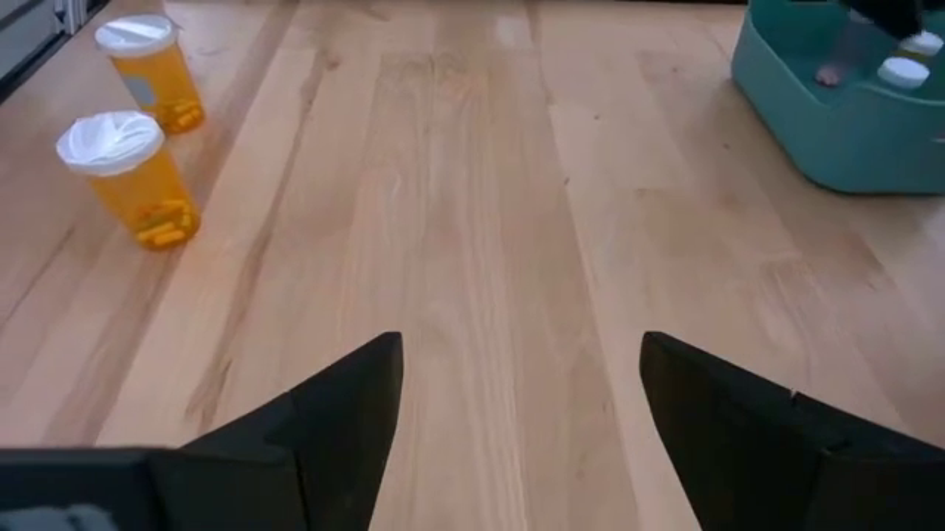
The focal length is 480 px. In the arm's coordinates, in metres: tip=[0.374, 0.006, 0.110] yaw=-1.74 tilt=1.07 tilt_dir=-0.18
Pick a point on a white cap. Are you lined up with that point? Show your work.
White cap: at (110, 140)
Going straight down, the gripper lands at: (493, 498)
Gap right in the image ≈ -0.192 m
Gap up in the image ≈ 0.143 m
Image right, in the arm's axes = (cos(yaw), sin(yaw)) = (cos(-1.74), sin(-1.74)) = (-0.168, -0.986)
Image up, in the arm's axes = (-sin(yaw), cos(yaw)) = (0.986, -0.168)
Move = gap right · image right + gap up · image up = -0.192 · (-0.168, -0.986) + 0.143 · (0.986, -0.168) = (0.173, 0.165) m
Goal = tip + move = (0.374, 0.006) + (0.173, 0.165) = (0.547, 0.171) m
Distance to move = √(0.173² + 0.165²) = 0.239 m
Lined up (within 0.02 m)? 0.239 ≥ 0.02, so no
